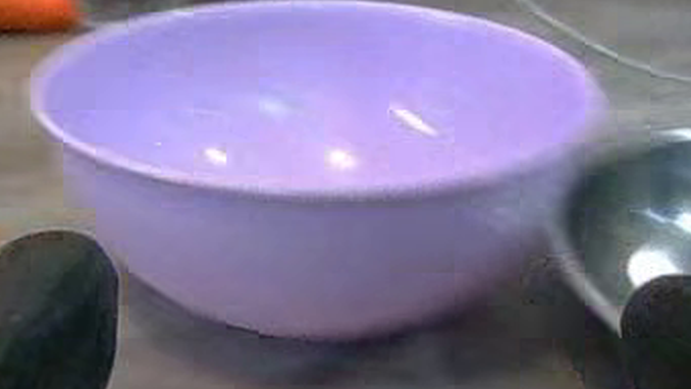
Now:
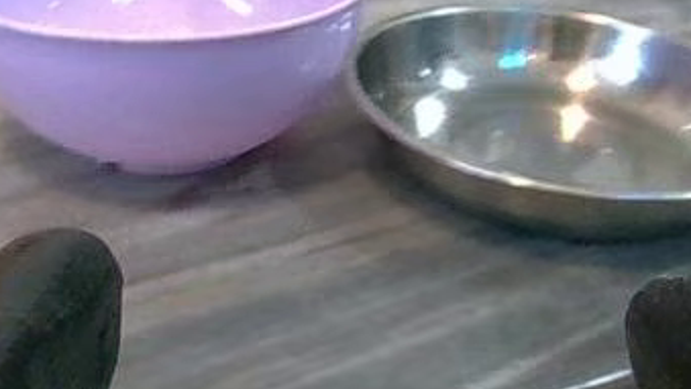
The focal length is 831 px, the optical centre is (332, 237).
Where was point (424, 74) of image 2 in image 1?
[653, 221]
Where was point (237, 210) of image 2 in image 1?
out of view
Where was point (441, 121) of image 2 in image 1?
hidden
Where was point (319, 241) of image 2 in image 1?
out of view
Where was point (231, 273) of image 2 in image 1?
out of view
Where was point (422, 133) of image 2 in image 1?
hidden
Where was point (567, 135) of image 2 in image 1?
out of view
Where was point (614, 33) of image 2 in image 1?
out of view
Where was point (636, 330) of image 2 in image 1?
on the gripper
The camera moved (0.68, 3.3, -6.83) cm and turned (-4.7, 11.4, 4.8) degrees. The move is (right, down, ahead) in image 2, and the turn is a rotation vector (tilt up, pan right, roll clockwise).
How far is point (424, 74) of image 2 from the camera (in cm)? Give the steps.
In image 1: (653, 221)
Lens distortion: small
Without the rotation = (653, 221) rotated by (4.7, -11.4, -4.8) degrees = (471, 136)
Disparity in y = 136 - 74 = 62 px
Pixels from centre = 136 - 237 = -101 px
Depth = (focal length · move down - pixels from centre · move ahead) / disparity = (831 · 3.3 - (-101) · (-6.83)) / 62 = (2742.3 - 689.83) / 62 = 2052.47 / 62 = 33.1 cm
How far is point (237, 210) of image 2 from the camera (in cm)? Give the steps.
In image 1: out of view, so can't triangulate
Depth by eye ≈ 26.9 cm
